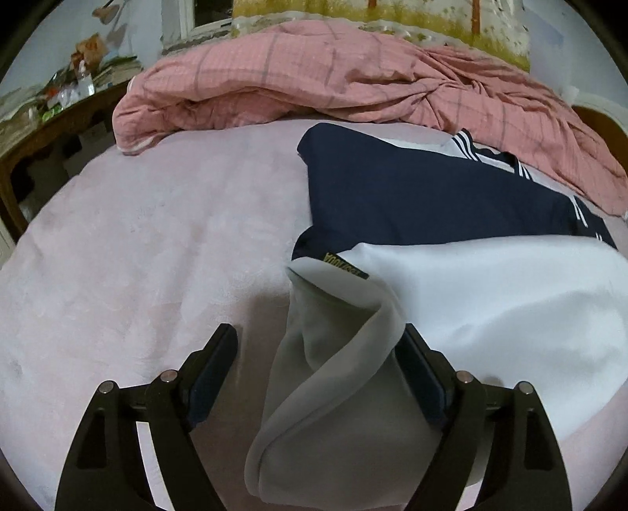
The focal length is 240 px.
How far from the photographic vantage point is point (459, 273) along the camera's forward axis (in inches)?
4.42

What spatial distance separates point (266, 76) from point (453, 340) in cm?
40.3

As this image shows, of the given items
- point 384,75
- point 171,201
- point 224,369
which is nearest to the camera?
point 224,369

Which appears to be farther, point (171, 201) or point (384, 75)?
point (384, 75)

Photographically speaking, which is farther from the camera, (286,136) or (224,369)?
(286,136)

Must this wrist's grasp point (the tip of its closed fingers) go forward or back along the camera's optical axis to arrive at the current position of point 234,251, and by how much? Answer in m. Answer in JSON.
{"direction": "forward", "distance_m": 0.030}

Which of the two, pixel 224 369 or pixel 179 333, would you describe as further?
pixel 179 333

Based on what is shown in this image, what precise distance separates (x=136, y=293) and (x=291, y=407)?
12.8 centimetres

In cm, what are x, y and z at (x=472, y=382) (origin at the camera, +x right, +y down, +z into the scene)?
(5.6, 4.2, 6.3)

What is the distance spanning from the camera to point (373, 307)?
0.310 ft

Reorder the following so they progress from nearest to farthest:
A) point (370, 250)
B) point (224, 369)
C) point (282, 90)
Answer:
1. point (224, 369)
2. point (370, 250)
3. point (282, 90)

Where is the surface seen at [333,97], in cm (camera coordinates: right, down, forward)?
(3.7, -28.3, 34.4)

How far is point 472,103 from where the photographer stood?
353 mm

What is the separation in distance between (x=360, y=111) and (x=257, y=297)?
0.396m

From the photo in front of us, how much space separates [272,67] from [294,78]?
0.042 metres

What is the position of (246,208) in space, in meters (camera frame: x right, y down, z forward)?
(-0.056, -0.045, 0.194)

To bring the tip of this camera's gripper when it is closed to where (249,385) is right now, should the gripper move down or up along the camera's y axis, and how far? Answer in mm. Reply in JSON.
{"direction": "down", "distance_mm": 24}

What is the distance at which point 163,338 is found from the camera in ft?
0.372

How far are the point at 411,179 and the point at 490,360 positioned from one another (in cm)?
16.5

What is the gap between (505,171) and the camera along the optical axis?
0.732 feet

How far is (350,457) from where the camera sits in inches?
2.97

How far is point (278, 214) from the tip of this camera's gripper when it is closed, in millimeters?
96

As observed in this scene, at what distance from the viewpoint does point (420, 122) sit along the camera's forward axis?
40.3 cm

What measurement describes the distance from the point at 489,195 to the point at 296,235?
20.2 centimetres

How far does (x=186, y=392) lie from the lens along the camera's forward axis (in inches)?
2.51

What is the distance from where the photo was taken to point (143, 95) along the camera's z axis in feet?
0.883

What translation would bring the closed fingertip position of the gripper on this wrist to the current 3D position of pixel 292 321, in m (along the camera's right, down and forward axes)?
(-0.010, -0.004, -0.009)
